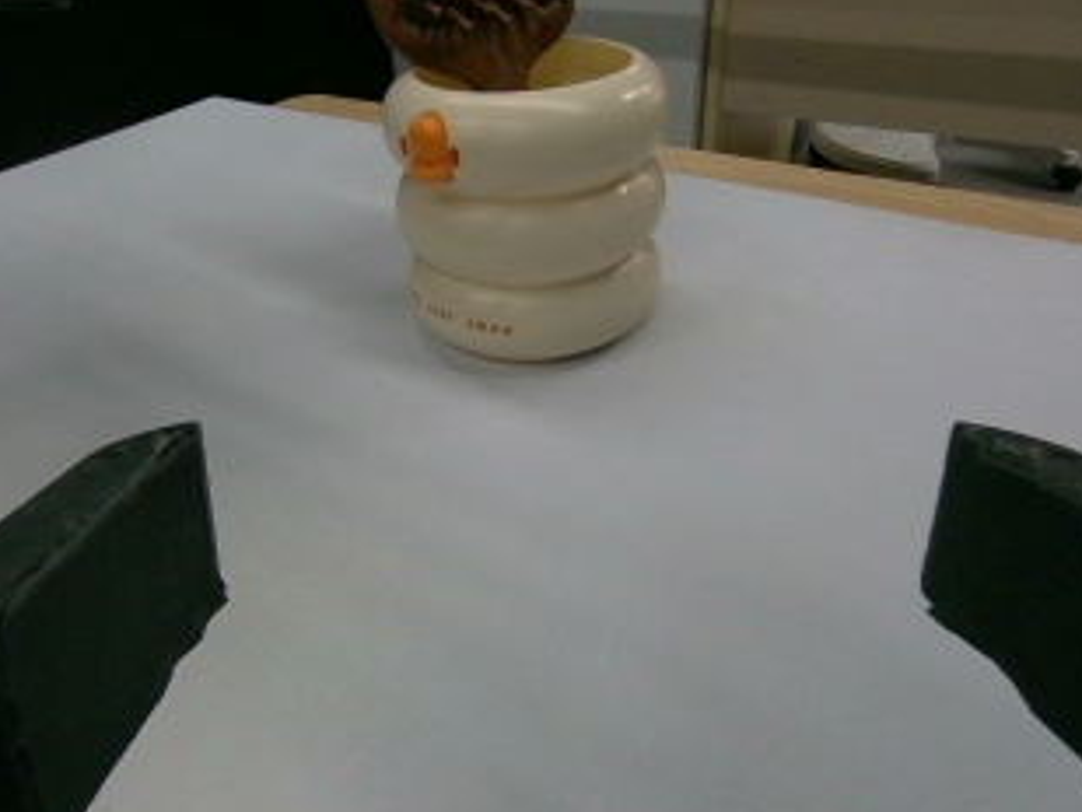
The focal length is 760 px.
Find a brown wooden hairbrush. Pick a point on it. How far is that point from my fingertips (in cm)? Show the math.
Where the fingertips would meet: at (559, 446), depth ≈ 11.2 cm
Brown wooden hairbrush: at (470, 29), depth ≈ 26.6 cm
Forward = object depth − fingertip depth = 26.6 − 11.2 = 15.4 cm
Right of the fingertips ≈ -1.9 cm
Down from the fingertips ≈ -13.7 cm
Straight-line distance = √(forward² + right² + down²) = √(15.4² + (-1.9)² + (-13.7)²) = 20.7 cm
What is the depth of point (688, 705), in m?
0.178
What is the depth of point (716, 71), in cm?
141.6
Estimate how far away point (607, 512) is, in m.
0.230
